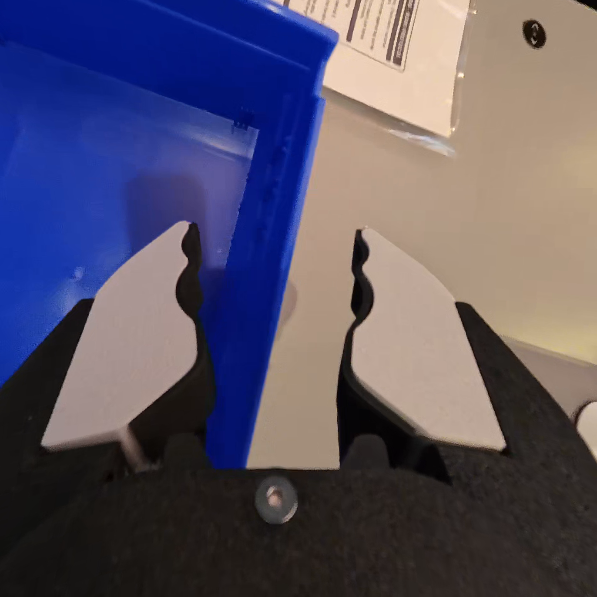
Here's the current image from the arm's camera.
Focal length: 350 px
1. Please tell me the depth of the light table at pixel 494,199 as seen from the camera.
[A] 36 cm [B] 75 cm
[A] 36 cm
2. What depth does the camera see the spot at pixel 538,226 at?
[A] 16 cm [B] 38 cm [C] 25 cm
[B] 38 cm
3. I want to know how far the spot at pixel 500,346 is from the camera.
[A] 5 cm [B] 15 cm [C] 3 cm [D] 8 cm
[D] 8 cm
